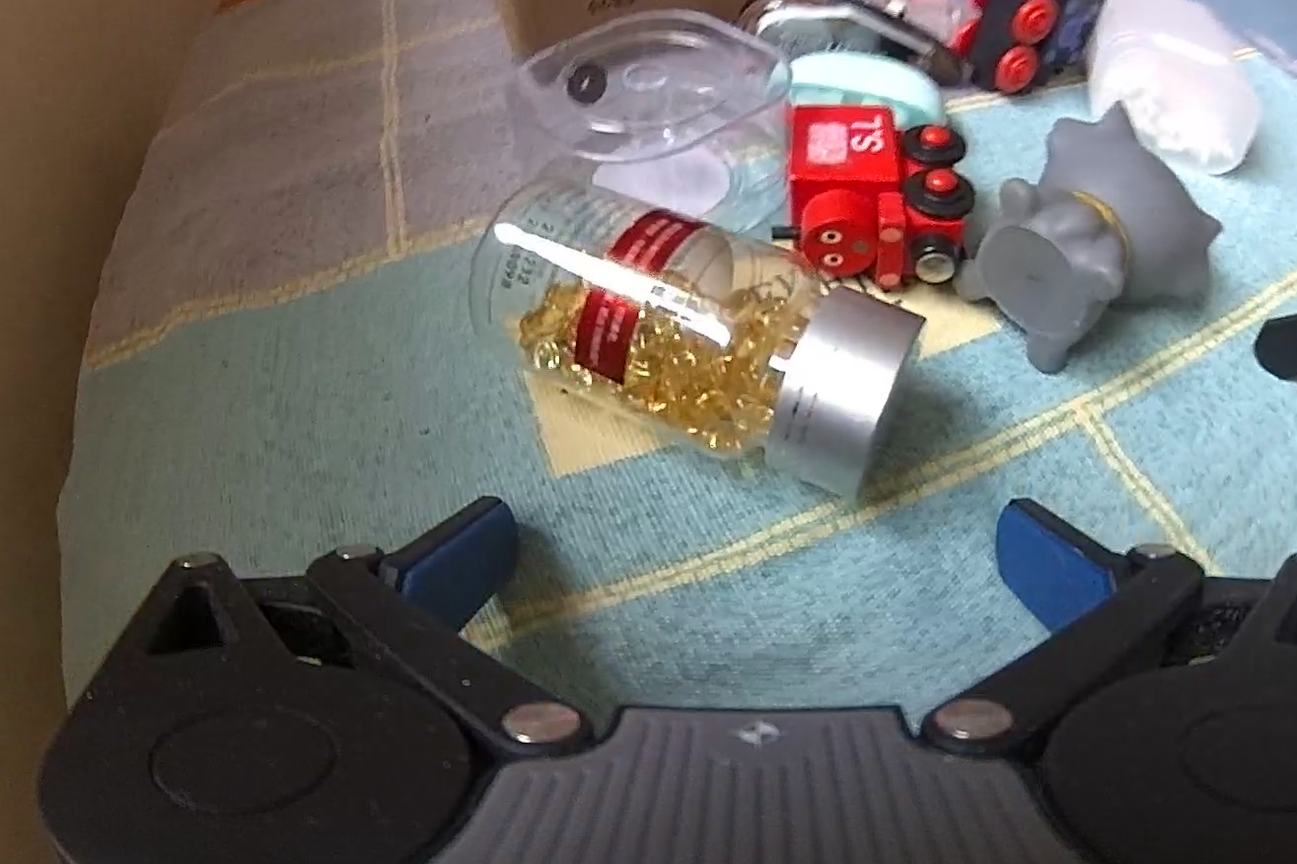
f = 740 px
### From the camera's view, which side of the grey figurine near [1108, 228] should I push, left or right, to slide it toward the red toy train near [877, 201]? Answer in JSON.
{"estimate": "right"}

### Wedging a spacer between the grey figurine and the red toy train, should it be placed just right or left of the red toy train in the image? Answer in JSON.
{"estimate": "right"}

